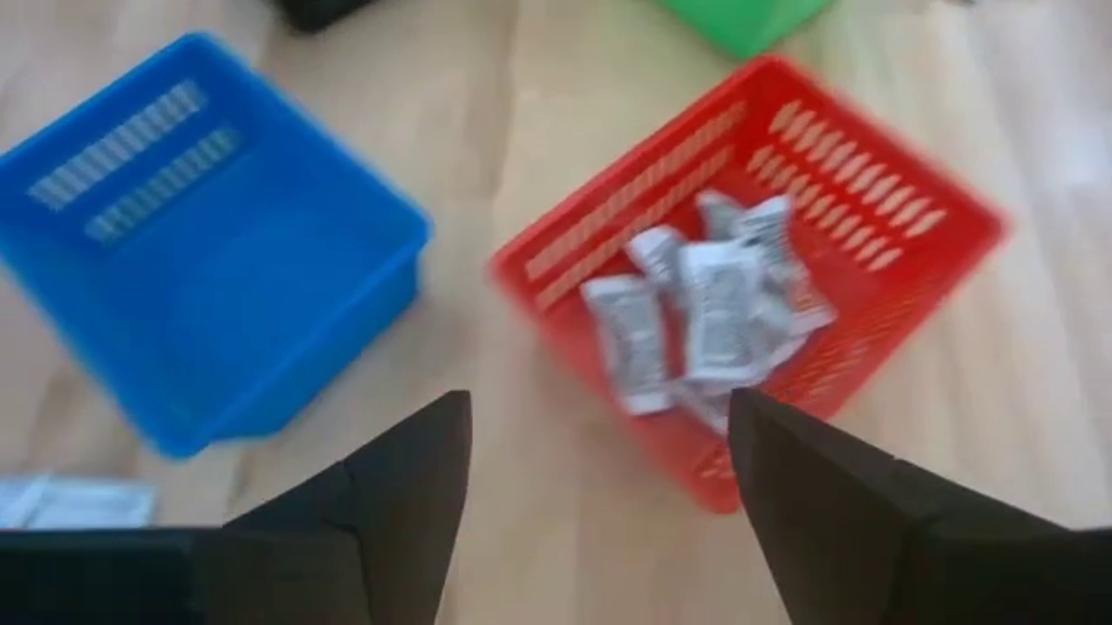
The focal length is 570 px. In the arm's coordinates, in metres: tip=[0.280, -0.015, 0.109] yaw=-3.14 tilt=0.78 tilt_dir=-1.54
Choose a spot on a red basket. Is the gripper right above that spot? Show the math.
Red basket: at (893, 233)
Going straight down, the gripper lands at: (588, 489)
Gap right in the image ≈ 0.127 m
Gap up in the image ≈ 0.099 m
Image right, in the arm's axes = (cos(yaw), sin(yaw)) = (cos(-3.14), sin(-3.14)) = (-1.000, -0.002)
Image up, in the arm's axes = (-sin(yaw), cos(yaw)) = (0.002, -1.000)
Move = gap right * image right + gap up * image up = 0.127 * (-1.000, -0.002) + 0.099 * (0.002, -1.000) = (-0.127, -0.099) m
New position = tip + move = (0.280, -0.015) + (-0.127, -0.099) = (0.153, -0.114) m
Distance to move = sqrt((-0.127)^2 + (-0.099)^2) = 0.161 m
Lined up (within 0.02 m)? 0.161 >= 0.02, so no
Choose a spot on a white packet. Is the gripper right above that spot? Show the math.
White packet: at (619, 296)
Going straight down, the gripper lands at: (588, 489)
Gap right in the image ≈ 0.014 m
Gap up in the image ≈ 0.078 m
Image right, in the arm's axes = (cos(yaw), sin(yaw)) = (cos(-3.14), sin(-3.14)) = (-1.000, -0.002)
Image up, in the arm's axes = (-sin(yaw), cos(yaw)) = (0.002, -1.000)
Move = gap right * image right + gap up * image up = 0.014 * (-1.000, -0.002) + 0.078 * (0.002, -1.000) = (-0.014, -0.078) m
New position = tip + move = (0.280, -0.015) + (-0.014, -0.078) = (0.266, -0.093) m
Distance to move = sqrt((-0.014)^2 + (-0.078)^2) = 0.079 m
Lined up (within 0.02 m)? 0.079 >= 0.02, so no
